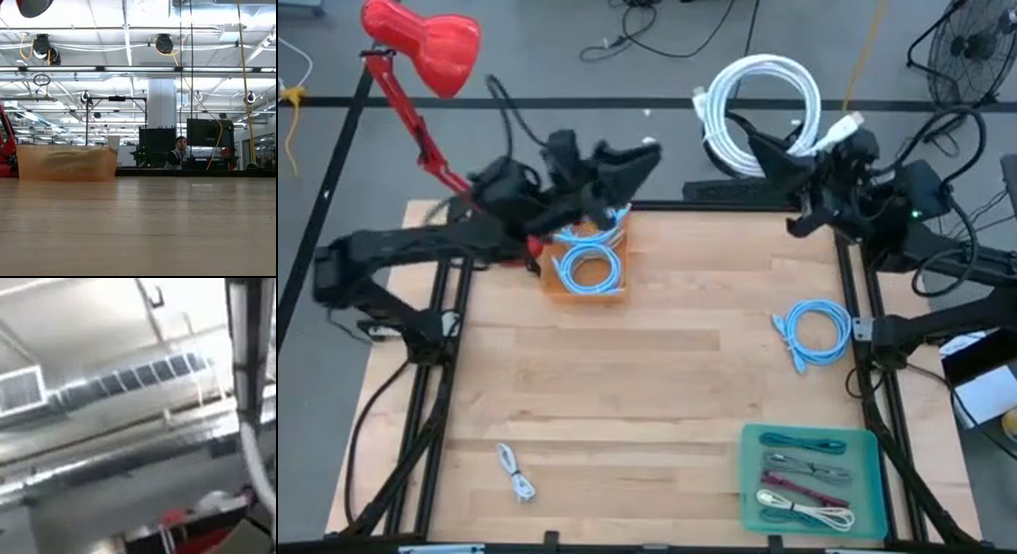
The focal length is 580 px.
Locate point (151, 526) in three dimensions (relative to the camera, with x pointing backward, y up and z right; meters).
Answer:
(-4.748, -0.875, 0.130)

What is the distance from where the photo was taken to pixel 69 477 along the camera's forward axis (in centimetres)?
497.2

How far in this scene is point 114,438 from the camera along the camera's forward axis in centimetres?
488.9

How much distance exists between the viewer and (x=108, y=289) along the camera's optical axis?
3.591 m

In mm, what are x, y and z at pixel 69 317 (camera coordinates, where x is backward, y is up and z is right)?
(-3816, 627, -409)

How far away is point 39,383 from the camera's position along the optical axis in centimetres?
429.6

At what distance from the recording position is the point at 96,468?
16.212ft

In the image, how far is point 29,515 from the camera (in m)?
4.960

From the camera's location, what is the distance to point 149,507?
478.8 cm

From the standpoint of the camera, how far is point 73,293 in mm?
3566

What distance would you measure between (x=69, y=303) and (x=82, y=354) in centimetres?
67.9

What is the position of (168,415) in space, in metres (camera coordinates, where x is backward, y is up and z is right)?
(-4.814, 0.009, 0.269)

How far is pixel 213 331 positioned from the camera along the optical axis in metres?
4.305
